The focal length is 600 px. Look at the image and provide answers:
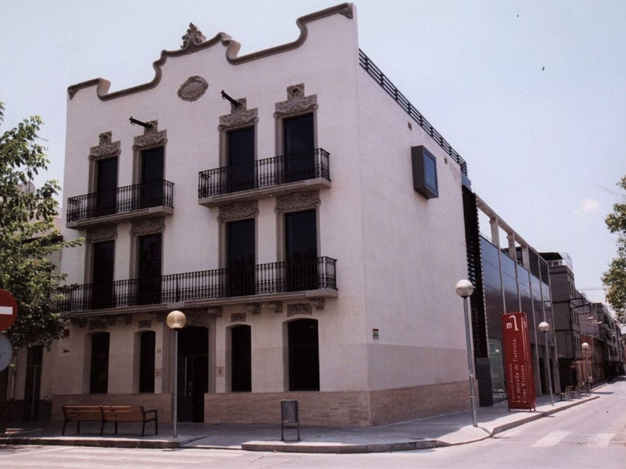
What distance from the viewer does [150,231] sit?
2345 centimetres

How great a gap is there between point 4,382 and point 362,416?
14.0 metres

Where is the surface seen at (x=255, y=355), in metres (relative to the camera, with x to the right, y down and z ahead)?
(-1.97, 4.18, 20.54)

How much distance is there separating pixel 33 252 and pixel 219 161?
23.6ft

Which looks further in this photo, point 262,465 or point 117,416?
point 117,416

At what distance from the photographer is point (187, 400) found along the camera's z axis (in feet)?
71.6

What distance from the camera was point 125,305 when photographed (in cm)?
2294

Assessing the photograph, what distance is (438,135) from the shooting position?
30242 millimetres

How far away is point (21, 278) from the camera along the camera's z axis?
18.5 meters

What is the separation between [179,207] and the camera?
23044mm

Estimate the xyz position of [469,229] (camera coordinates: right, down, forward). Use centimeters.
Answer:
(844, -24, 3200)

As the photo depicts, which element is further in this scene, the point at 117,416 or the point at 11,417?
the point at 11,417

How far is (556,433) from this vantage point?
16829 millimetres

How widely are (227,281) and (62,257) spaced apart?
849 centimetres

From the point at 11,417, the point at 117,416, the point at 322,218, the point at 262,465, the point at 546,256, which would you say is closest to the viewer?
the point at 262,465

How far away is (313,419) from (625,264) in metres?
15.7

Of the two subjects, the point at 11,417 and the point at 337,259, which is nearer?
the point at 337,259

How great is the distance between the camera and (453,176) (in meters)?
31.0

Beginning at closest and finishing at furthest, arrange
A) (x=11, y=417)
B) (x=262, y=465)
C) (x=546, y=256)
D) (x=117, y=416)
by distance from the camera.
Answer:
(x=262, y=465)
(x=117, y=416)
(x=11, y=417)
(x=546, y=256)

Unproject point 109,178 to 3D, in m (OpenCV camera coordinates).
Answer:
(-8.62, -2.40, 25.40)

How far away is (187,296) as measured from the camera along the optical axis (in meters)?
21.8

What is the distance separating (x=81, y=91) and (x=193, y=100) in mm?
6423

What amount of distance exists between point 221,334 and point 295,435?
5.88 m
